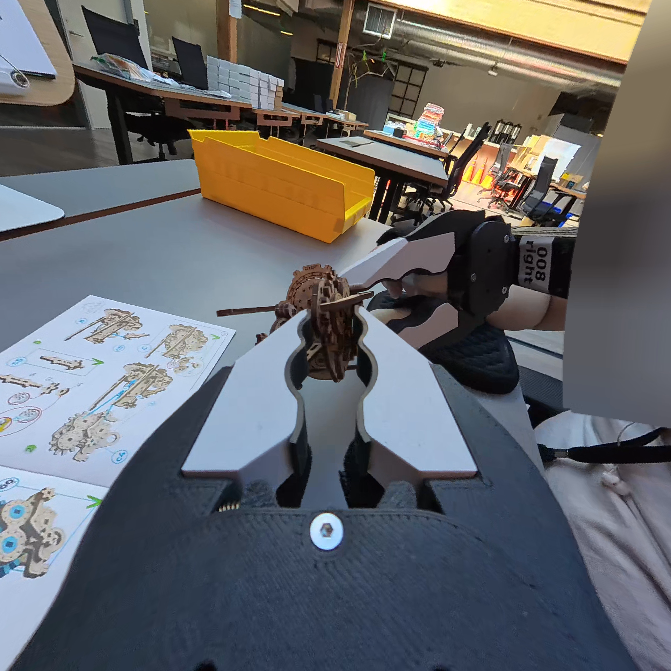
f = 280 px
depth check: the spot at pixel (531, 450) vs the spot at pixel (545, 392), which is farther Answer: the spot at pixel (545, 392)
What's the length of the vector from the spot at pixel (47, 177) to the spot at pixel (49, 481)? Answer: 0.533 m
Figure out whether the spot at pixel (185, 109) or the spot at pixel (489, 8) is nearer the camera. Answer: the spot at pixel (185, 109)
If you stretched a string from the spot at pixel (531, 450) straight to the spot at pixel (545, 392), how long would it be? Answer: 0.328 m
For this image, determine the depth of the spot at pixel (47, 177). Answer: 0.445 m
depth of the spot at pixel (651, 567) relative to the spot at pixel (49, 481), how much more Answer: 0.060 m
